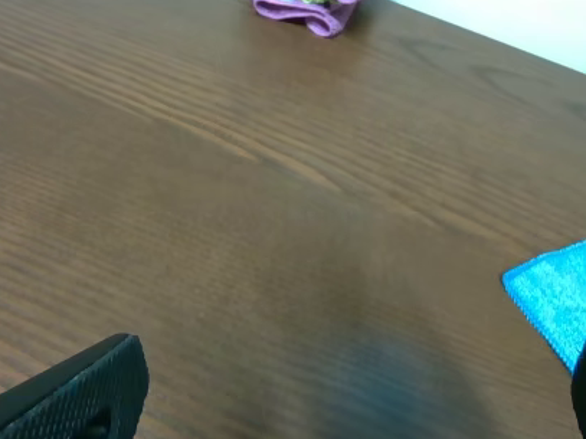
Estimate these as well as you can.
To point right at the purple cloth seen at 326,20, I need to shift 30 millimetres left and 24 millimetres up.
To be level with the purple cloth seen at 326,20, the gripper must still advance 415 millimetres.
